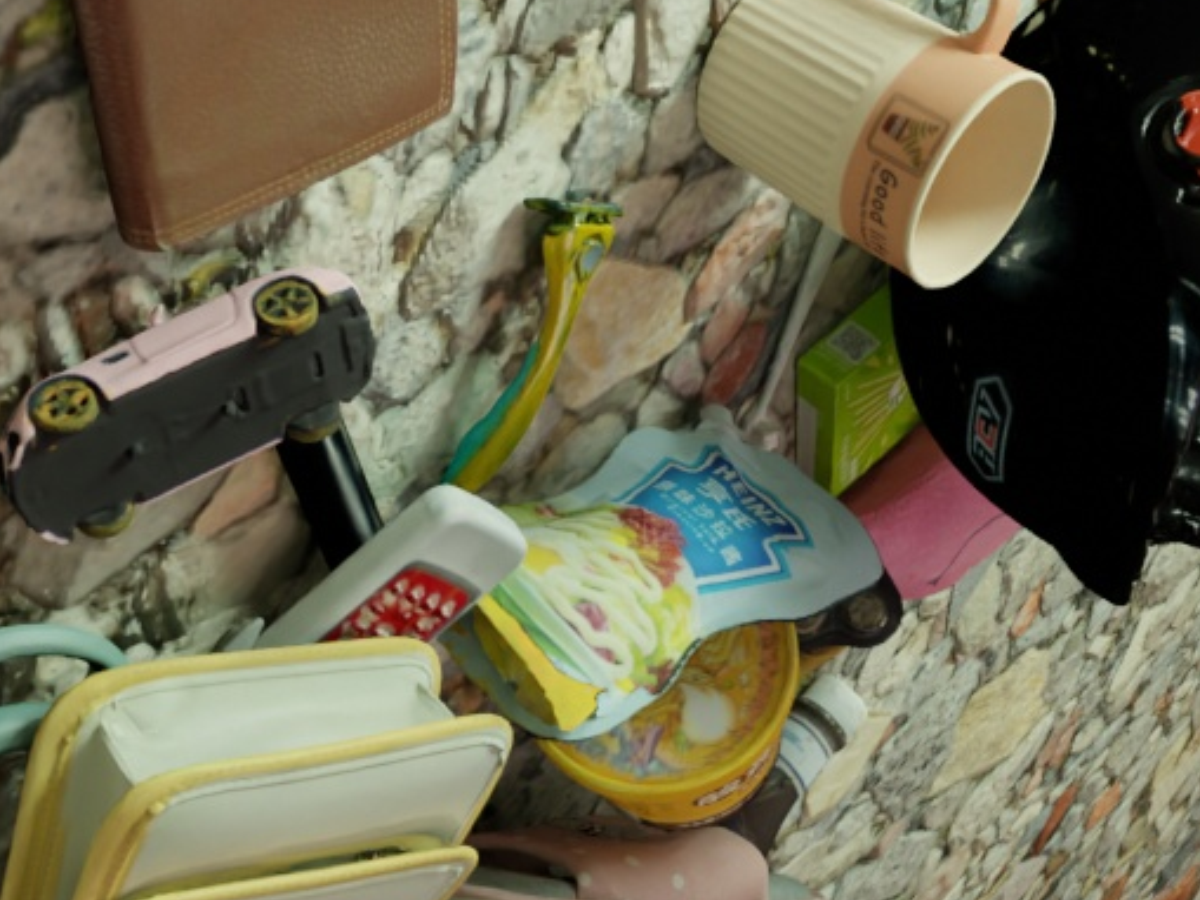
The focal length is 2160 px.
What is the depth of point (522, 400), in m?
0.771
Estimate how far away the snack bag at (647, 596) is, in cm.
85.5
